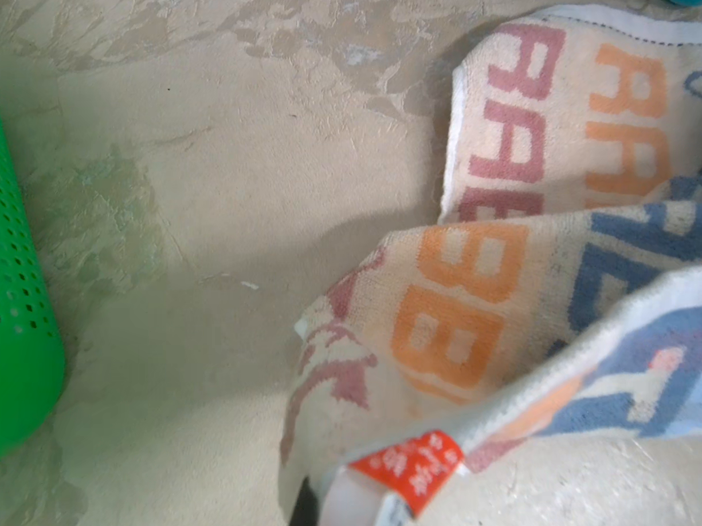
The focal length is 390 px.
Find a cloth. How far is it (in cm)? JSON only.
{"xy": [508, 326], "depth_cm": 15.2}
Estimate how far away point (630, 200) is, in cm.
19.6
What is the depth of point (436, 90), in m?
0.22
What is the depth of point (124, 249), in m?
0.21
